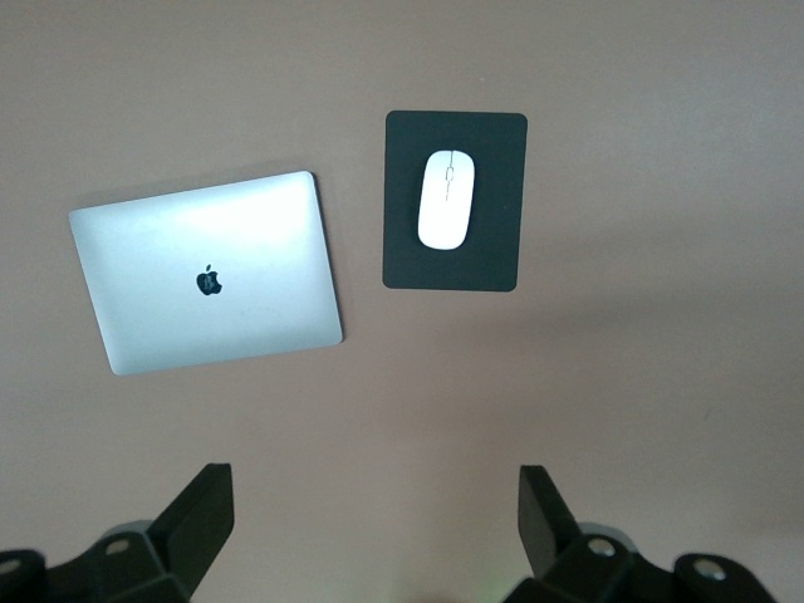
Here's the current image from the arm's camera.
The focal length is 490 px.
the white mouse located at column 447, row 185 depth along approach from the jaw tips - 16.0 inches
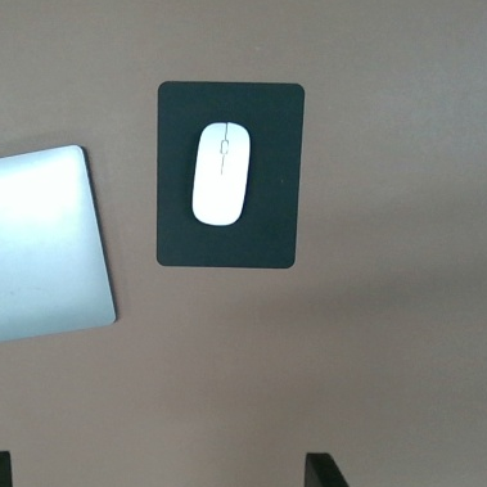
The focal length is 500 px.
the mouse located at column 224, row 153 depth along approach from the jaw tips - 15.7 inches
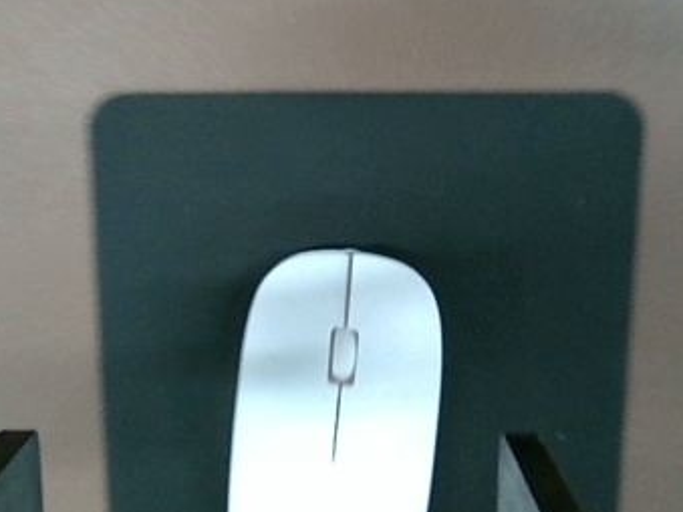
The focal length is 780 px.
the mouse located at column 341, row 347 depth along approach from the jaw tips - 2.1 inches
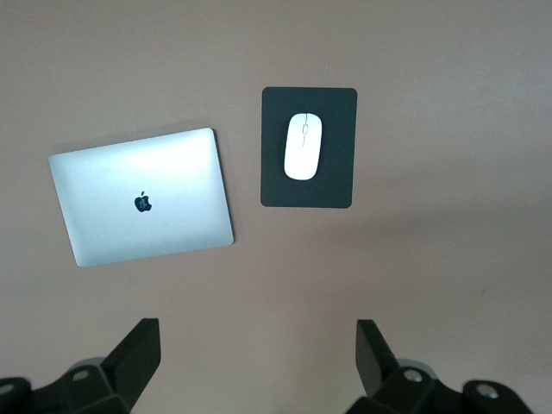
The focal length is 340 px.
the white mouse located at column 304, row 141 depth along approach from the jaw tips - 16.4 inches
